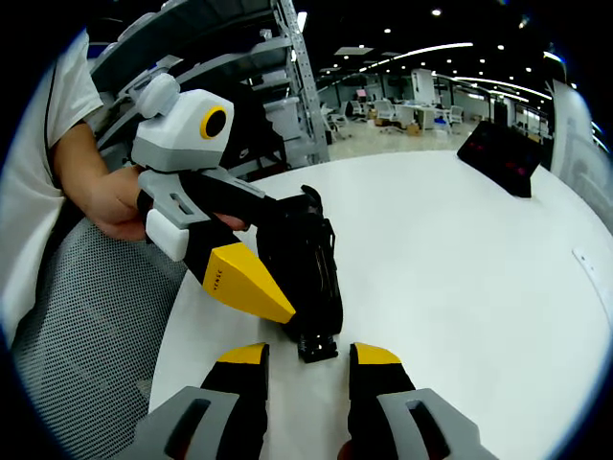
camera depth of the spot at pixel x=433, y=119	3176 mm
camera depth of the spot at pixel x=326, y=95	4495 mm
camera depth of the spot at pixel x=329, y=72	4068 mm
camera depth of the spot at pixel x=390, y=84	4123 mm
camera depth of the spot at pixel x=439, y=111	3128 mm
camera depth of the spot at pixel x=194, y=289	218 mm
